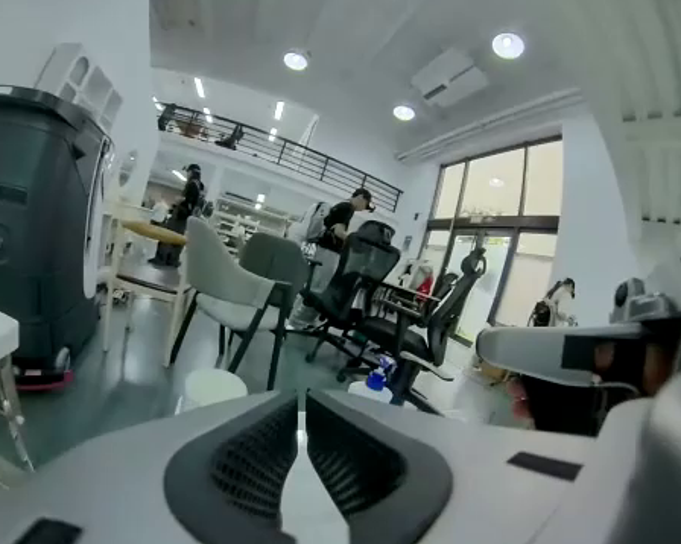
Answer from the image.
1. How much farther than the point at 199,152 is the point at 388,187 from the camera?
1.85 metres
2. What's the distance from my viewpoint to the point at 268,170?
5.30 metres
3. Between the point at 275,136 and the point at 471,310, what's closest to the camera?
the point at 471,310
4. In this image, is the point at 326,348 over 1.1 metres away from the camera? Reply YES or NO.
YES
